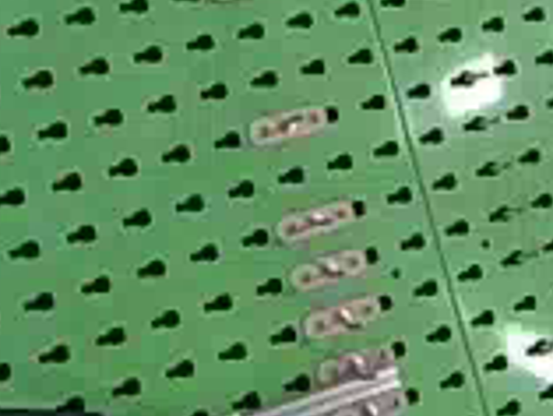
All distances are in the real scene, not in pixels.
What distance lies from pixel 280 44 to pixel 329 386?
1.141 feet

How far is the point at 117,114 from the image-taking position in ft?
2.595

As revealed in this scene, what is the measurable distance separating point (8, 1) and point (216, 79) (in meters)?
0.199

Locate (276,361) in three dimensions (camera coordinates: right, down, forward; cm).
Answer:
(0.5, 15.0, 78.7)

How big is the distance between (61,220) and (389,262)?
31.3 cm

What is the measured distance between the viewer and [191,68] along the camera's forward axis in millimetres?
781

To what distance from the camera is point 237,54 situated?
2.565 feet

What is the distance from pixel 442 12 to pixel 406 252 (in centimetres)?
25.8

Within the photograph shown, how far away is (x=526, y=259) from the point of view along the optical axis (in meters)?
0.794

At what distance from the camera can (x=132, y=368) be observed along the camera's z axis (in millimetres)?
783

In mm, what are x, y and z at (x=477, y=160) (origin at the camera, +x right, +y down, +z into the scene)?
(213, -50, 790)

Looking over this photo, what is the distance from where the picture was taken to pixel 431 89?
0.788 meters

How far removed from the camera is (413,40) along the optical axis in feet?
2.595

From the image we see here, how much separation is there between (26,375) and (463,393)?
416 mm

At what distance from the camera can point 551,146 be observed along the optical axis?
2.599ft

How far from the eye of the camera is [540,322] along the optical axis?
2.607ft

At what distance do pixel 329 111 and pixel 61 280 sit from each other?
298mm

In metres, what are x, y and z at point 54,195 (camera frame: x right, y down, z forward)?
(-0.198, -0.014, 0.778)
